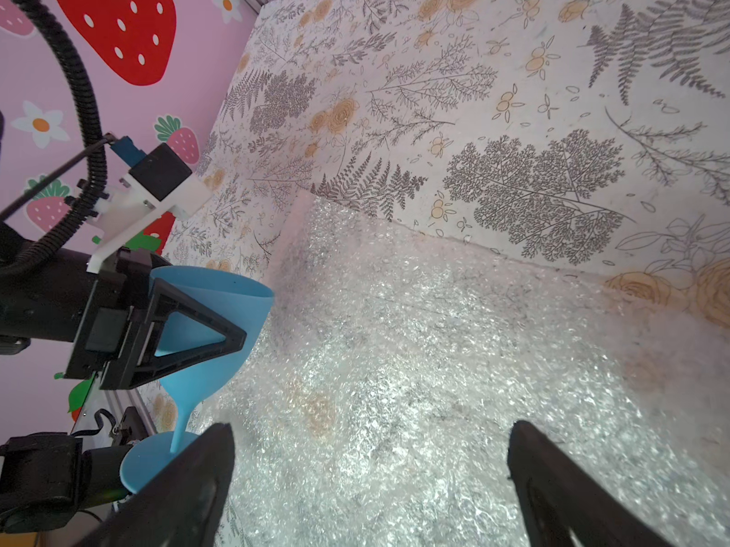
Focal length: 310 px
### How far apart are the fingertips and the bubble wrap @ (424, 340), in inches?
6.1 inches

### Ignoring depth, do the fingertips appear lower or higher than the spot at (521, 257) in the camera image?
lower

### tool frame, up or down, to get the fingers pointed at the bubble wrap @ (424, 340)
down

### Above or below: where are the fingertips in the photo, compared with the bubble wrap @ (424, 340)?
below

